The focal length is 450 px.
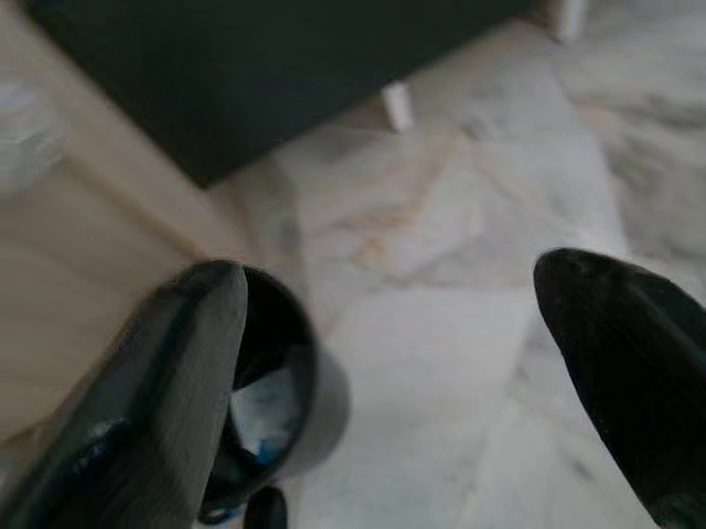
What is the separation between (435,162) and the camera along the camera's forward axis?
2.955ft

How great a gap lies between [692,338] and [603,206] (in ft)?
2.822

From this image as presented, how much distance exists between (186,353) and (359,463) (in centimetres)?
72.1

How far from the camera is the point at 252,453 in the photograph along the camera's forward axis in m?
0.735

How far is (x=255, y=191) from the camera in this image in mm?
972

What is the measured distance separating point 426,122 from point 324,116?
30.5 centimetres

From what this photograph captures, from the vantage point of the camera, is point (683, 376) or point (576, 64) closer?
point (683, 376)

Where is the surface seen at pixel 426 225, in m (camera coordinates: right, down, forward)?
(0.143, -0.064, 0.857)

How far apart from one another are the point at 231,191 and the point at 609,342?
0.864m

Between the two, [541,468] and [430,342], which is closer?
[541,468]

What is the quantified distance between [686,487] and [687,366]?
0.059 feet

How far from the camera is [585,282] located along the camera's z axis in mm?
81

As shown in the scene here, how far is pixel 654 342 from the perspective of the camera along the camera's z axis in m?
0.065

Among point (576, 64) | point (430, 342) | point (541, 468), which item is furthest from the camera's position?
point (576, 64)

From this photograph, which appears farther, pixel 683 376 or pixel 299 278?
pixel 299 278

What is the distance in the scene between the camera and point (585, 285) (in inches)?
3.18

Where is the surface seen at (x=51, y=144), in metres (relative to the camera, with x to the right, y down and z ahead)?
(-0.270, -0.103, 0.402)

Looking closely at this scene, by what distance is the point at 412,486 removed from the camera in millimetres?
683

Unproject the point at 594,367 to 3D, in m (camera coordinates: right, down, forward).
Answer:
(0.044, 0.020, 0.081)

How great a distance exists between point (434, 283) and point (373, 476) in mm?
339

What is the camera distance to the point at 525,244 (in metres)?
0.808

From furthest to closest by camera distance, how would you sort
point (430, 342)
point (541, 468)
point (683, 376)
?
1. point (430, 342)
2. point (541, 468)
3. point (683, 376)

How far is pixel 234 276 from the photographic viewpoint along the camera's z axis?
9.4cm
